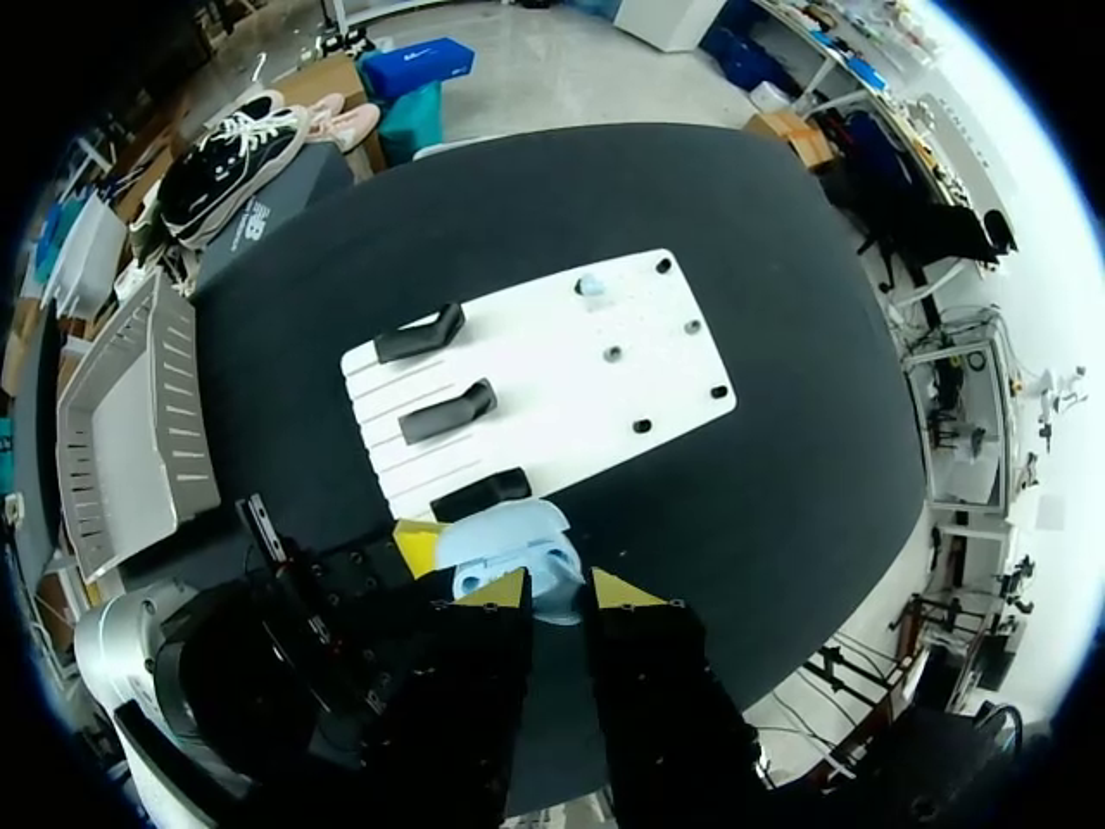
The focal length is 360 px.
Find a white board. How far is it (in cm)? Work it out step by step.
Pixel: (536, 337)
Endpoints: (499, 292), (575, 483)
Apparent span = sqrt((575 - 499)^2 + (483 - 292)^2) = 206 px
Physical span ≈ 15.9 cm
Depth = focal length * physical span / apparent span = 360 * 15.9 / 206 = 27.8 cm
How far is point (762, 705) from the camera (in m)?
0.750
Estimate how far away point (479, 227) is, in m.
0.274
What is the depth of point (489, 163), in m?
0.279
